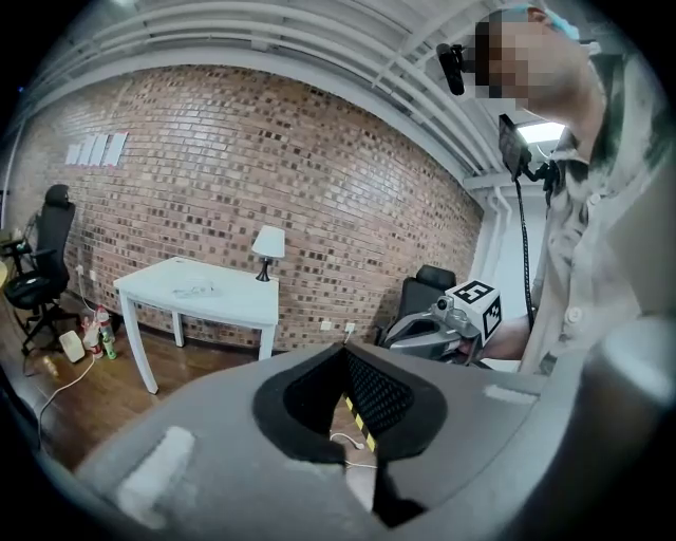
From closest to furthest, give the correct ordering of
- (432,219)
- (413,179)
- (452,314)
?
1. (452,314)
2. (413,179)
3. (432,219)

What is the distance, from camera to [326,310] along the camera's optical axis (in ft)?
4.455

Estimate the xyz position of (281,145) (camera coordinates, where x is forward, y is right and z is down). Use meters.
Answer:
(0.930, -0.403, -0.869)

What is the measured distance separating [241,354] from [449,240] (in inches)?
101.30

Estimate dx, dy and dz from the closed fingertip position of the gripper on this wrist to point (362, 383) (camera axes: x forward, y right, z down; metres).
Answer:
(-0.027, 0.007, 0.016)

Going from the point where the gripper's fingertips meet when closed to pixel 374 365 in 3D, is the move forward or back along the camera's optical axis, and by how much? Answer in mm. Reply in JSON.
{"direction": "back", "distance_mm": 30}

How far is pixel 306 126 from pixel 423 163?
119.8 centimetres

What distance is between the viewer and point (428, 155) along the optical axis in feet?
4.524

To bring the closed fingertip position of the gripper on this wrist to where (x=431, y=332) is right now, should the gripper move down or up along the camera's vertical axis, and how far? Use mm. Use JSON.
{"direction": "down", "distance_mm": 43}

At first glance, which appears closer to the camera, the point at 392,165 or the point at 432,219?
the point at 392,165

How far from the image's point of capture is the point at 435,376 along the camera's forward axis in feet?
0.202

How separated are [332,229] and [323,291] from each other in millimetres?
502

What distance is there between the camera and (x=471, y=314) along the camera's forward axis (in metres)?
0.193

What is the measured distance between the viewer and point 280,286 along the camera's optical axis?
1171 millimetres

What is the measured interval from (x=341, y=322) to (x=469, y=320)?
1331 mm

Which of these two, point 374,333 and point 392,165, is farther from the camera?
point 374,333

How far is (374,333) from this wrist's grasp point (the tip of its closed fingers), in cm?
170.2

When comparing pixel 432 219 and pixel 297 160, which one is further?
pixel 432 219

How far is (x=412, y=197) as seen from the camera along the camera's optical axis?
1.416 m

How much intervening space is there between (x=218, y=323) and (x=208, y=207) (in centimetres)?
87.0

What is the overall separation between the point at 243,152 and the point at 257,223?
20.24 inches

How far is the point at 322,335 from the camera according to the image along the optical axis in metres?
1.407

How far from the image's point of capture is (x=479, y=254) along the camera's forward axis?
208.5 cm

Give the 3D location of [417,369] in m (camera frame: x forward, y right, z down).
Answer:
(0.071, 0.042, 0.054)

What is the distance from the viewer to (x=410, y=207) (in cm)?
143.5

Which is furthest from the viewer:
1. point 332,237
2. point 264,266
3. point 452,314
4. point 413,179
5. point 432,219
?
point 432,219

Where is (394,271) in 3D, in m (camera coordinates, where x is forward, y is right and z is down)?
(1.529, 0.555, 0.031)
